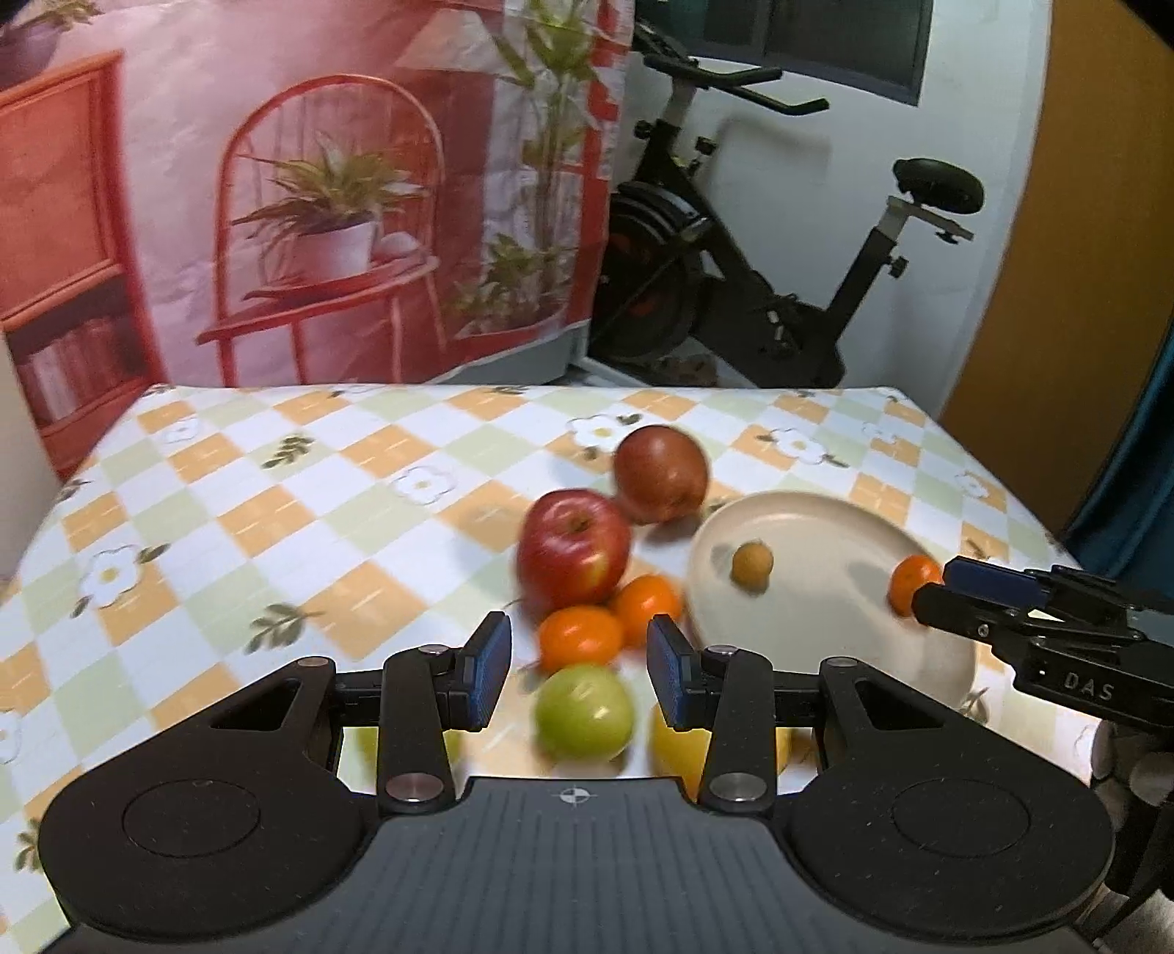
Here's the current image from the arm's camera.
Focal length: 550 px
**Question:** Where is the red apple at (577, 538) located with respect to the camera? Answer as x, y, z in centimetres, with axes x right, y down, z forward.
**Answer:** (0.1, 2.0, 27.1)

